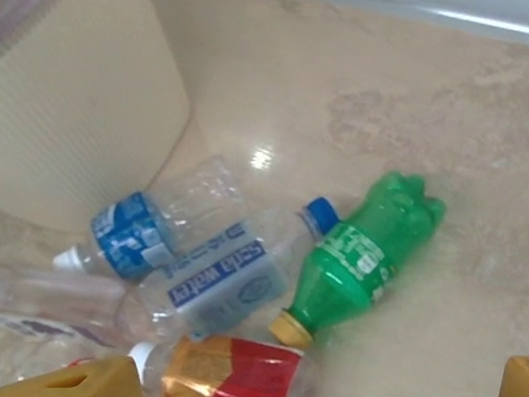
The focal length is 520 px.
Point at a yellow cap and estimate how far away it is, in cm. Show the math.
Location: (288, 332)
Edge pixels: (277, 319), (305, 348)
Size in the image = √((305 - 277)² + (348 - 319)²) = 40 px
True size ≈ 2.8 cm
Distance = focal length · true size / size in the image = 520 · 2.8 / 40 = 36.4 cm
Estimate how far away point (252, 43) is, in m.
0.60
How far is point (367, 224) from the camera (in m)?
0.38
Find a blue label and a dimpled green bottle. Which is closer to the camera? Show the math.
Blue label: at (131, 233), depth ≈ 40.4 cm
Dimpled green bottle: at (347, 273), depth ≈ 36.0 cm
Depths: 36.0 < 40.4
Closer: dimpled green bottle
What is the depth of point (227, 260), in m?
0.38
